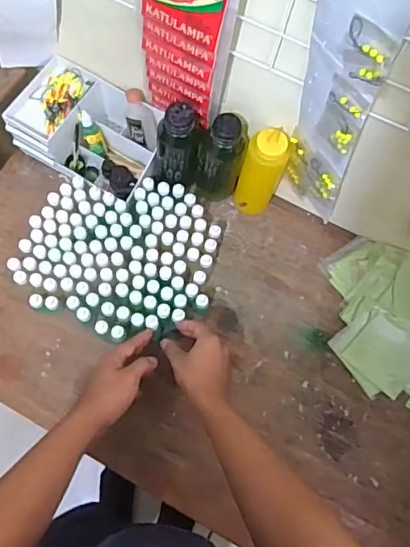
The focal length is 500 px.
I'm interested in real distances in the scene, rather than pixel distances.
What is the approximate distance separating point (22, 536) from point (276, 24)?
556 millimetres

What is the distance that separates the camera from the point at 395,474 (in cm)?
73.3

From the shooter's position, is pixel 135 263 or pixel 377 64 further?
pixel 135 263

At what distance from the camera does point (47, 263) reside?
734mm

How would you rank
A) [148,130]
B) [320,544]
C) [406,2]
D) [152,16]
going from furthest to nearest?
[148,130] → [152,16] → [320,544] → [406,2]

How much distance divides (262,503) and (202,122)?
18.91 inches

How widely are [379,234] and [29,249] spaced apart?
21.70 inches

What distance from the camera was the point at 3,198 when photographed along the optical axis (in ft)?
2.621

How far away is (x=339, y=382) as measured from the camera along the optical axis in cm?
75.9

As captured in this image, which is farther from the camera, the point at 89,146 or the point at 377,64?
the point at 89,146

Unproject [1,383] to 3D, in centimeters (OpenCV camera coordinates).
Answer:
(-29.7, 15.8, 72.5)

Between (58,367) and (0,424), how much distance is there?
2.554ft

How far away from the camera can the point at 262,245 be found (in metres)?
0.815

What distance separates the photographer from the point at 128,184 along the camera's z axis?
0.777 metres

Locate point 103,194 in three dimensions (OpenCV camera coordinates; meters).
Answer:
(-0.160, -0.125, 0.766)

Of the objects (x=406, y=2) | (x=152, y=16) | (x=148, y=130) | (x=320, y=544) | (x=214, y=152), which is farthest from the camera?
(x=148, y=130)

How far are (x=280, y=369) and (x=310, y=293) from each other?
0.130m

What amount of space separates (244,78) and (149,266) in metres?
0.357

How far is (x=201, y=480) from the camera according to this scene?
70.3cm

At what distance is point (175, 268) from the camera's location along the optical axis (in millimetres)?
750

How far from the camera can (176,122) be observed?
0.662 m

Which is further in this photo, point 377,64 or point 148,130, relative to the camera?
point 148,130

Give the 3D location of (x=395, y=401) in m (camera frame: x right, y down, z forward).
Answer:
(0.277, 0.184, 0.758)
